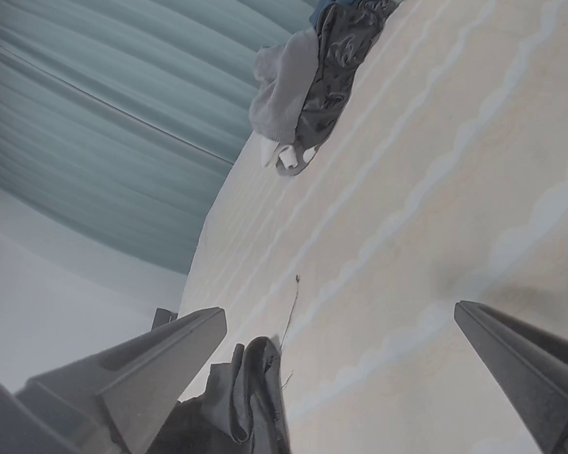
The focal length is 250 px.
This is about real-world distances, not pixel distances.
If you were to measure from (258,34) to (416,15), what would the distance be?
1.338 meters

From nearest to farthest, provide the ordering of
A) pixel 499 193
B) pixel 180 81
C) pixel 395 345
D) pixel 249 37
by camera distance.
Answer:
pixel 499 193 → pixel 395 345 → pixel 249 37 → pixel 180 81

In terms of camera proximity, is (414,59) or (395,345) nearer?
(395,345)

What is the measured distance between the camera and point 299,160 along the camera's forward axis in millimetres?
379

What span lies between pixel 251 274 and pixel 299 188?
0.174 metres

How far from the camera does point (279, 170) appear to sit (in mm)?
434

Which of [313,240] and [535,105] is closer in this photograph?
[535,105]

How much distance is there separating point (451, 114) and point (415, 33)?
0.165 m

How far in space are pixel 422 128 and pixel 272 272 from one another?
10.55 inches

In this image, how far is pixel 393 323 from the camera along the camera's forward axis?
14.9 cm

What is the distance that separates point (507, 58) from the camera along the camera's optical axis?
10.4 centimetres

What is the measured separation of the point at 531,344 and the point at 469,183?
0.352ft

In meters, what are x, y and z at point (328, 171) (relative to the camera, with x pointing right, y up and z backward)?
(0.055, 0.069, -0.307)

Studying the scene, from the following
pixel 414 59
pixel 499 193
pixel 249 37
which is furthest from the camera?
pixel 249 37

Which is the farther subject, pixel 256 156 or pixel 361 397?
pixel 256 156

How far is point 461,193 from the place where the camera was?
0.416ft

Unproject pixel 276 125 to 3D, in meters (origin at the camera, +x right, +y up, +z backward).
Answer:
(-0.013, 0.140, -0.335)

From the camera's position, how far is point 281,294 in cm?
31.3

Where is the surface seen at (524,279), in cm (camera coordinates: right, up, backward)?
(10.6, -2.9, -8.2)

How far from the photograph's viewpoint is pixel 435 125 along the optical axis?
0.523ft

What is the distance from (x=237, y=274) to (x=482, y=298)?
18.54 inches

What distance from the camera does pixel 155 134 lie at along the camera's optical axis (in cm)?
168.3

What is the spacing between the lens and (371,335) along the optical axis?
0.163m
